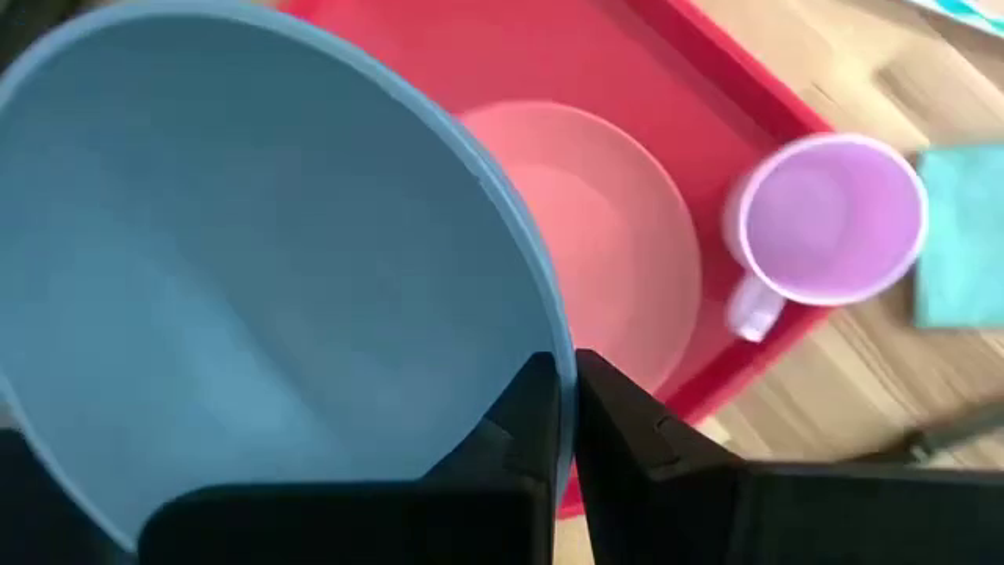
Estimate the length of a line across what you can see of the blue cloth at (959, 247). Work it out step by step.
Real size ≈ 11.3 cm
Edge pixels: (959, 148), (959, 325)
Apparent size = 325 - 148 = 177 px
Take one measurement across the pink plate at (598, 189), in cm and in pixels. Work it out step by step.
Real size ≈ 21.5 cm
Edge pixels: (544, 103), (676, 367)
Apparent size = √((676 - 544)² + (367 - 103)²) = 295 px
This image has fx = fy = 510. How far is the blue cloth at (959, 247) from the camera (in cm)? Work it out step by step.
Distance from the camera = focal length · real size / apparent size = 510 · 11.3 / 177 = 32.6 cm
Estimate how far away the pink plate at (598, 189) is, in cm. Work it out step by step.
Distance from the camera = focal length · real size / apparent size = 510 · 21.5 / 295 = 37.2 cm
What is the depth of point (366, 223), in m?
0.13
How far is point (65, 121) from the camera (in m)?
0.11
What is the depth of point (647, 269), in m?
0.37
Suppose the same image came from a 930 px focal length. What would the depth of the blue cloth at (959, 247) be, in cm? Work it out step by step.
Distance from the camera = focal length · real size / apparent size = 930 · 11.3 / 177 = 59.4 cm
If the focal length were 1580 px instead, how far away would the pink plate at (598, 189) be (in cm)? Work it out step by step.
Distance from the camera = focal length · real size / apparent size = 1580 · 21.5 / 295 = 115.2 cm
